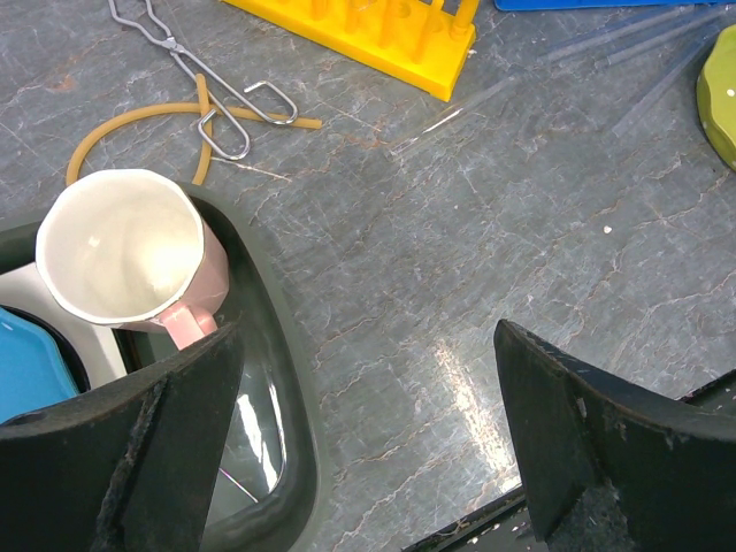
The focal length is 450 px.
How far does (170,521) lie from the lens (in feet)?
0.311

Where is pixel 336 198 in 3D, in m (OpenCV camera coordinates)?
(-0.031, -0.065, 0.370)

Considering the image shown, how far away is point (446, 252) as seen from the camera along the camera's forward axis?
0.370 m

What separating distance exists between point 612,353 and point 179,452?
35.9 cm

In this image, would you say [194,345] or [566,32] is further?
[566,32]

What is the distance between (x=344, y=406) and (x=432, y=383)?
0.070m

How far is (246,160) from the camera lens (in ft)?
1.208

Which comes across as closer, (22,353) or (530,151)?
(22,353)

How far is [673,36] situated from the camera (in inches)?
17.58

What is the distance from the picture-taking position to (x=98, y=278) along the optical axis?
9.47 inches

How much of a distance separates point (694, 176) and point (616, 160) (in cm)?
7.7

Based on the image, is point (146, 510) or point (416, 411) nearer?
point (146, 510)

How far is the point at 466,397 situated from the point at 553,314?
101 mm

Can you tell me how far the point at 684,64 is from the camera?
441 millimetres

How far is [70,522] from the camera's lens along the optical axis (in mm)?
65

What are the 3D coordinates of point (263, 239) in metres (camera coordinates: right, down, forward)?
(-0.087, -0.030, 0.355)

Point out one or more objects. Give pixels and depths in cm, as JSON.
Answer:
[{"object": "mug", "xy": [116, 246], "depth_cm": 25.4}]

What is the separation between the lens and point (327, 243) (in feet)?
1.183
